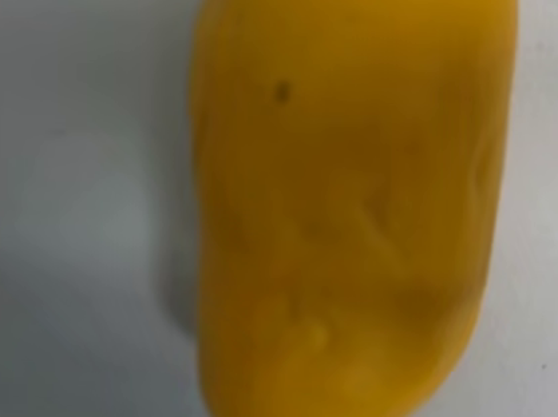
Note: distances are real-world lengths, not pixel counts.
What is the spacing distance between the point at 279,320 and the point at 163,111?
0.201 feet

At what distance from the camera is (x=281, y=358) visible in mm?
146

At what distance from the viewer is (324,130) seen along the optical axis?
0.135 meters

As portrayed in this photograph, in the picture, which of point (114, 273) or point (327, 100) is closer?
point (327, 100)

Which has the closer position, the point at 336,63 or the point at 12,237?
the point at 336,63

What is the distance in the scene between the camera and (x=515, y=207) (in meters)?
0.182

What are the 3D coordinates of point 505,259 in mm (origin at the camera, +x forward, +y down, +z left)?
(186, 12, -51)

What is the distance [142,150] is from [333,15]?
0.068 m

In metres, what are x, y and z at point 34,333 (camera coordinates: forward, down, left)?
(0.200, 0.031, 0.061)

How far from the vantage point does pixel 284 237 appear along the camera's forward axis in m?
0.141

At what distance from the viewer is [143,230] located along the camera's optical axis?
0.622 feet

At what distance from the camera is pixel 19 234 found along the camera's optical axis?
0.632ft

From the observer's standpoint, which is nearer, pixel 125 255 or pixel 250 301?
pixel 250 301

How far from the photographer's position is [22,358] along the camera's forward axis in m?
0.202

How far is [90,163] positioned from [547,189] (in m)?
0.103

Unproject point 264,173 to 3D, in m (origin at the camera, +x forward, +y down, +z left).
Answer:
(0.139, -0.006, 0.003)

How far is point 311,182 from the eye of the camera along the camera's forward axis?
0.451ft

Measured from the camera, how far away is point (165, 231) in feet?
0.621

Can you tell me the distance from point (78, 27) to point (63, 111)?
0.064 feet

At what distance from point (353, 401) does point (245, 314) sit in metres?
0.025
